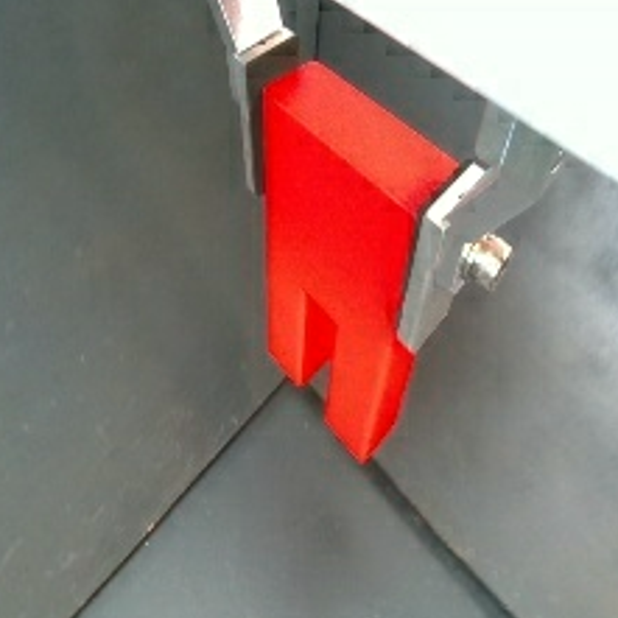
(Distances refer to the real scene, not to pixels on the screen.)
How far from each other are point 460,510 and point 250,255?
155mm

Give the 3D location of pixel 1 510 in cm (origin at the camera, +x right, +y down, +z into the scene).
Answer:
(-13.4, 6.6, 18.7)

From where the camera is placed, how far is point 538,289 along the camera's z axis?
0.707ft

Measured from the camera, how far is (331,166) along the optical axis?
0.132m

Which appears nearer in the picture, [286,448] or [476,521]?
[476,521]

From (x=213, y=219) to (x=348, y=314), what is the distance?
4.56 inches

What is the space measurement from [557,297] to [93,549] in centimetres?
24.4

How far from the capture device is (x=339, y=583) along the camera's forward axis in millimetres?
227

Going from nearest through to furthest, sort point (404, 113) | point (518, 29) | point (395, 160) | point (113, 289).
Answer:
point (518, 29) < point (395, 160) < point (113, 289) < point (404, 113)

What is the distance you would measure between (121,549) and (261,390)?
0.097 metres

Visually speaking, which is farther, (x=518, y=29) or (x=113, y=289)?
(x=113, y=289)

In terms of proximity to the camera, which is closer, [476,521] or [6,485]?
[6,485]

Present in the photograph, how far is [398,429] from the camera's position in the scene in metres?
0.243

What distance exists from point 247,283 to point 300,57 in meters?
0.111

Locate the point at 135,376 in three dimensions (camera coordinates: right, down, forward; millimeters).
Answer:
(-87, 25, 218)

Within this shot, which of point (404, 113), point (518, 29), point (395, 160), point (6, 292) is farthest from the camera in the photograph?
point (404, 113)

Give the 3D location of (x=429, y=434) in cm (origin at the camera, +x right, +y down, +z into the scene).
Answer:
(6.5, 5.1, 23.5)

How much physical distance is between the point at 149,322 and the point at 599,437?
221mm

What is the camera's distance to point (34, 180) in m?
0.191

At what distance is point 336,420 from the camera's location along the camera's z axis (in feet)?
0.626

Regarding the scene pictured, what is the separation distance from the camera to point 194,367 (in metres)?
0.236

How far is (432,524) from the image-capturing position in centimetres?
23.3

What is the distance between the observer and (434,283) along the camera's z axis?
11.6 centimetres
